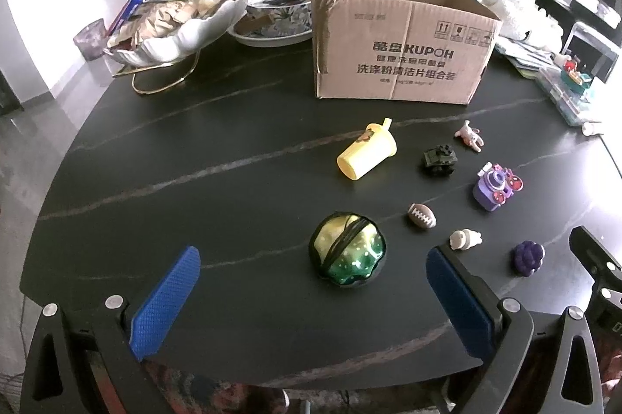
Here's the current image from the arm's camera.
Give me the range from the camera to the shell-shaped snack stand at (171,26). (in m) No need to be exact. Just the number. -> 0.31
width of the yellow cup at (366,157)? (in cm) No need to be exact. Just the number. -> 3
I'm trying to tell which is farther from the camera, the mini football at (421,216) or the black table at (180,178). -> black table
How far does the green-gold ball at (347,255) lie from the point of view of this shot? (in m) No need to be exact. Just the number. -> 0.18
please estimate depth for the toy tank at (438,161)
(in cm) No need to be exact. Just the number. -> 27
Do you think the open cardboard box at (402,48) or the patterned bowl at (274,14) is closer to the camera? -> open cardboard box
